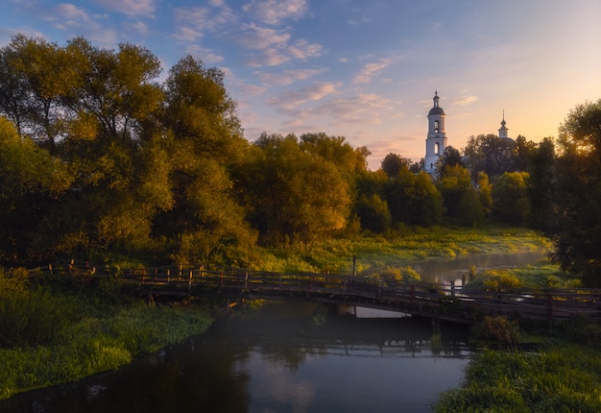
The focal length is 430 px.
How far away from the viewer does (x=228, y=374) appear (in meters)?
17.2

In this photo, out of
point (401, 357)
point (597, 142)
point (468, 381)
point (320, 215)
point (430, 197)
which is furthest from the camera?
point (430, 197)

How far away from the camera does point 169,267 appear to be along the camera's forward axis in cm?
2680

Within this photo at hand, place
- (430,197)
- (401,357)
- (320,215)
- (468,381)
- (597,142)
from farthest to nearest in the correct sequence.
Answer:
1. (430,197)
2. (320,215)
3. (597,142)
4. (401,357)
5. (468,381)

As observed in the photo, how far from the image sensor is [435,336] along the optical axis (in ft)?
70.3

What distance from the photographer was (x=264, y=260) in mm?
34781

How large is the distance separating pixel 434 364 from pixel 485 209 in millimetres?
67546

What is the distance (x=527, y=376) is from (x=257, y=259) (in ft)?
67.8

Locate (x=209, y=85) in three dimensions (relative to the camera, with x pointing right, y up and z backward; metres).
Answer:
(-6.59, 8.82, -31.44)

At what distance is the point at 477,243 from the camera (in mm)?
62562

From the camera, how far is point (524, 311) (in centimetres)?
2041

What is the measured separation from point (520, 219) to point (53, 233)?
74731mm

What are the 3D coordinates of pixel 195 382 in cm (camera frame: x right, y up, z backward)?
(-400, -670, -1647)

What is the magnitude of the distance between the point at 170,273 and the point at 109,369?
8.23m

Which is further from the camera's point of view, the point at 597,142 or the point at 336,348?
the point at 597,142

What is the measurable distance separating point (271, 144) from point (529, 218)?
80.0ft

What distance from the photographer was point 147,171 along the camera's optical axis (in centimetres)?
2698

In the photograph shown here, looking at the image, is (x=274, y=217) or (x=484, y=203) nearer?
(x=274, y=217)

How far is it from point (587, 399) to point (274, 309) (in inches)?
714

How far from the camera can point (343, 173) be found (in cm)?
5562

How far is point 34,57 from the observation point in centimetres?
2656

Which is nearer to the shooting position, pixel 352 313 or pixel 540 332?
pixel 540 332

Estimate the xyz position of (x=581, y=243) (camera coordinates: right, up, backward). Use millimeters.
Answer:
(15726, -2070, -24234)
